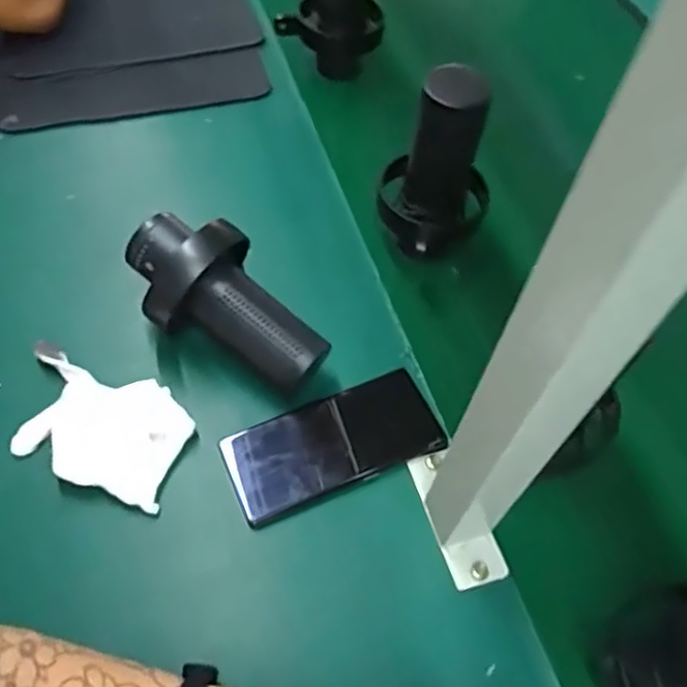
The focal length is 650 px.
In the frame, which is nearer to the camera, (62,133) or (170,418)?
(170,418)

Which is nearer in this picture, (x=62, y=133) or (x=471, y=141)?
(x=471, y=141)

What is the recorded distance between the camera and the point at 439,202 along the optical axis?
0.576 meters

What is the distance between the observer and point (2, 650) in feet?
1.154

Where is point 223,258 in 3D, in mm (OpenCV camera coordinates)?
(-96, -69, 526)

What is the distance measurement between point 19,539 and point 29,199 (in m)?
0.321

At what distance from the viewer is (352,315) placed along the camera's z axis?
1.906ft

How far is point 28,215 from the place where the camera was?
0.599 metres

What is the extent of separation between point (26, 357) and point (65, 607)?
20.4 centimetres

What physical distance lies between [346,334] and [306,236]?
0.354 feet

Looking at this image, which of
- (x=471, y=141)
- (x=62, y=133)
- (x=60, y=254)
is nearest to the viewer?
(x=471, y=141)

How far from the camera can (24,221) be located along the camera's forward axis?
59.5 centimetres

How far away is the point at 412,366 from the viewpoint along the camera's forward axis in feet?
1.805

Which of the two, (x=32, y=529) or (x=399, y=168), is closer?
(x=32, y=529)

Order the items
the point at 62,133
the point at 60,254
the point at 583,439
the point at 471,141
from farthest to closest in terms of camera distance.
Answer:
the point at 62,133
the point at 60,254
the point at 471,141
the point at 583,439

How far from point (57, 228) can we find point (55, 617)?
1.120ft

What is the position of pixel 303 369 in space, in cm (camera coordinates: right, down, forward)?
(-2.9, 1.9, 48.4)

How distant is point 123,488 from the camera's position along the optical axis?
18.36 inches

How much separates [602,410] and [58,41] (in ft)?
2.316

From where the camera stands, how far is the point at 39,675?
350 millimetres

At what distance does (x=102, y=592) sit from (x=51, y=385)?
0.167 meters

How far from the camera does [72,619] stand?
0.428m

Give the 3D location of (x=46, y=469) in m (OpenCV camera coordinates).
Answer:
(-0.219, 0.092, 0.482)
